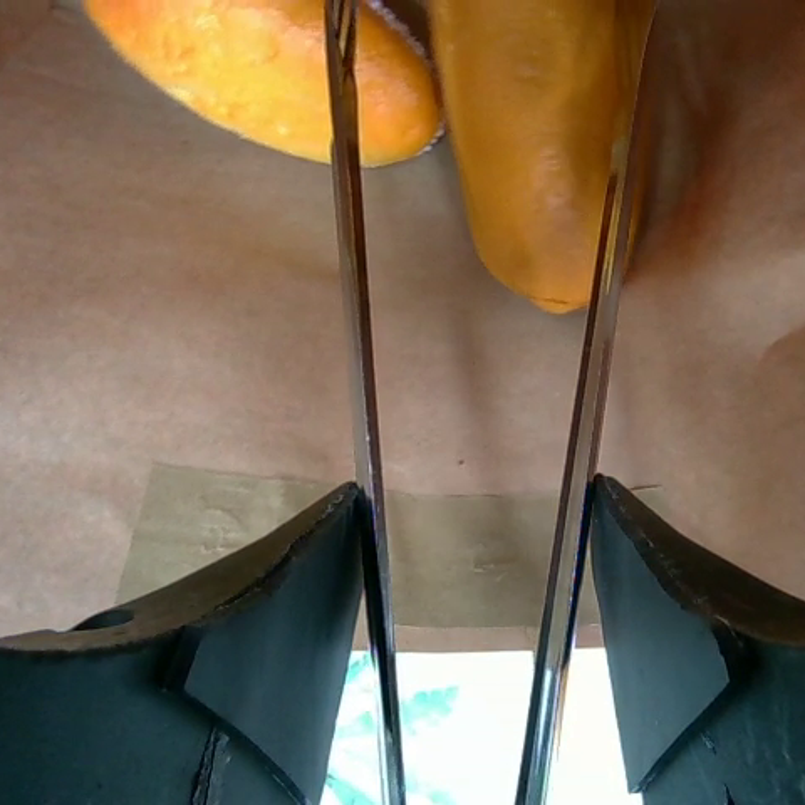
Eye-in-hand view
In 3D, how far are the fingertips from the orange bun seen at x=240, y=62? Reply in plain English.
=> I'd put it at 6.5 inches.
